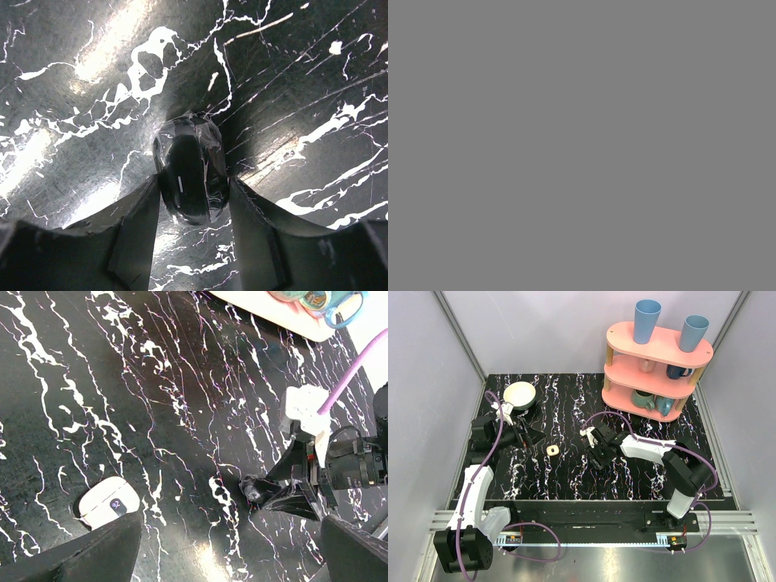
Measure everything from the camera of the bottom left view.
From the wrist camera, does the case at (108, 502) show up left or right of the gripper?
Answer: left
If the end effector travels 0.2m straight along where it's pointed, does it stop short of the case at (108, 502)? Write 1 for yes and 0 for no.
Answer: 0
